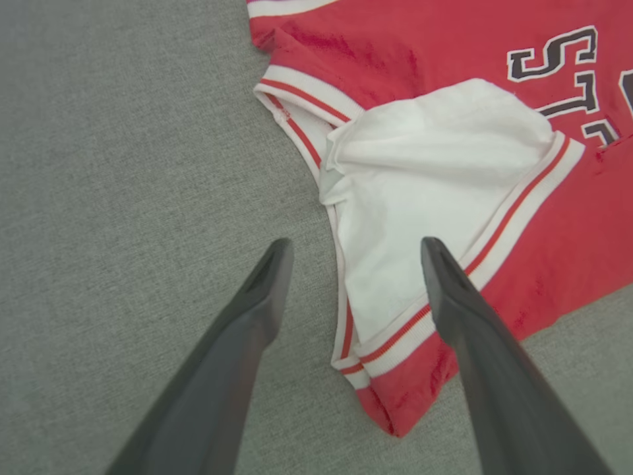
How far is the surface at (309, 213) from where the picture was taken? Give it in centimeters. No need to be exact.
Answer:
17 cm
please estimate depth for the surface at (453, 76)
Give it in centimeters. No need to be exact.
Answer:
18 cm
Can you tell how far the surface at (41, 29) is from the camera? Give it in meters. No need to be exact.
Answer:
0.20 m
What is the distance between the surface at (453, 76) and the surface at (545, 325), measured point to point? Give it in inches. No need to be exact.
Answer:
6 in
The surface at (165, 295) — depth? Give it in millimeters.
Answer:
169 mm
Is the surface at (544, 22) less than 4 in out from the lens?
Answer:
no
